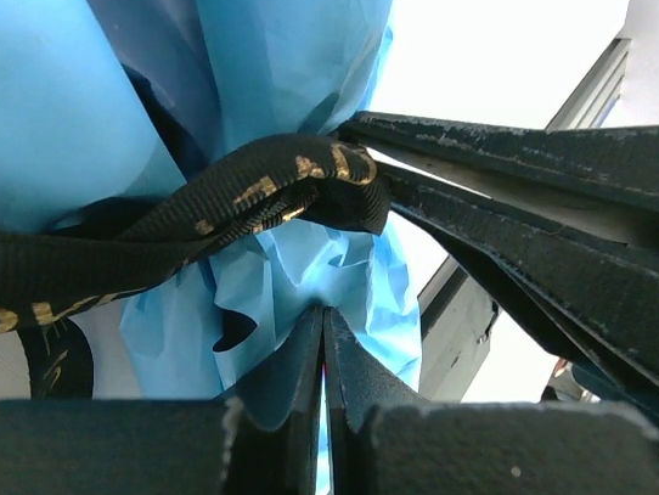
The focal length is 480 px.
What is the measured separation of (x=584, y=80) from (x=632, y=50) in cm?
18.3

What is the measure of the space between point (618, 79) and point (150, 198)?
2.163 feet

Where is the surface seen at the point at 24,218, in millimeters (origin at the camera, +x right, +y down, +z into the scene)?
(-47, -4, 73)

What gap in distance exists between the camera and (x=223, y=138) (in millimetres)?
99

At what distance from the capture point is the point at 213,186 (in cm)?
7.3

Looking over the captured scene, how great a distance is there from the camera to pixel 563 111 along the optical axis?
0.43 metres

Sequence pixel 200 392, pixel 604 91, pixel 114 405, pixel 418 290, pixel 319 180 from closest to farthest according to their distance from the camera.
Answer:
pixel 114 405 < pixel 319 180 < pixel 200 392 < pixel 418 290 < pixel 604 91

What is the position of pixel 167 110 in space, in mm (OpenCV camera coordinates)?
(-30, -25, 89)

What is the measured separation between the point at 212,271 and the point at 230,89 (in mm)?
40

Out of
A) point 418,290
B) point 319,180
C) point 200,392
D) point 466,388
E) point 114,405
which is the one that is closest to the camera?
point 114,405

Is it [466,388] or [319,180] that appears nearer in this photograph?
[319,180]

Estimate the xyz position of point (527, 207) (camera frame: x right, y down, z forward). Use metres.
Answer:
(0.040, -0.008, 0.096)

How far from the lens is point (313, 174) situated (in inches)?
3.16

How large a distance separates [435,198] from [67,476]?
3.01 inches

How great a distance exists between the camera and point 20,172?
0.07 metres

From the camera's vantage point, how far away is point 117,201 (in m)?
0.08

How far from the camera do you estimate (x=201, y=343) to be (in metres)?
0.11

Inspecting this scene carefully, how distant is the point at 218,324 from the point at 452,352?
0.874 ft

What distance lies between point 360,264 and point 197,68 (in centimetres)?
7.1

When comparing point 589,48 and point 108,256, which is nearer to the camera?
point 108,256

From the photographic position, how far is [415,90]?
20.4 cm

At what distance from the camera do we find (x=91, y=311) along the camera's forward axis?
4.40 inches

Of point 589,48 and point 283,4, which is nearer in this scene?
point 283,4
